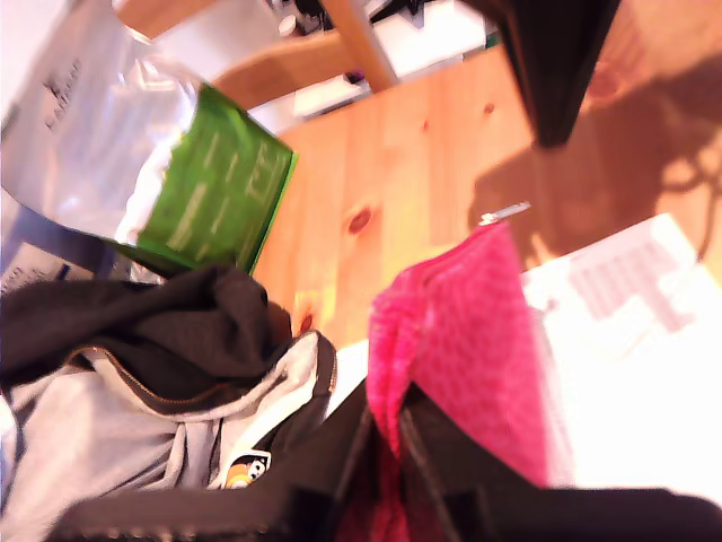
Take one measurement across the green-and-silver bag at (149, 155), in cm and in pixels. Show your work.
Actual size: about 23.8 cm
Opposite edges: (28, 83), (270, 227)
Size in the image = sqrt((270 - 28)^2 + (227 - 83)^2) = 282 px
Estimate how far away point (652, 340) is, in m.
0.32
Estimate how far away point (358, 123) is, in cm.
54.3
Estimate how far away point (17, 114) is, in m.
0.36
